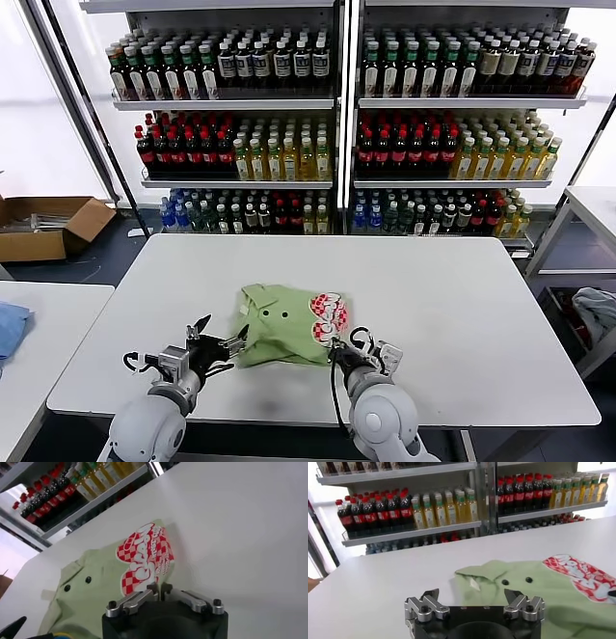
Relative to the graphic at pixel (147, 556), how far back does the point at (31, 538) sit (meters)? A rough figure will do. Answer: ~0.98 metres.
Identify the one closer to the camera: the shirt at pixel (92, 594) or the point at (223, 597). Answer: The point at (223, 597).
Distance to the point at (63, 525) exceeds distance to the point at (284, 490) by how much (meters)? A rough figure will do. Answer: ~0.86 metres.
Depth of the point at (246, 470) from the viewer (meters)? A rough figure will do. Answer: ~0.29 metres.
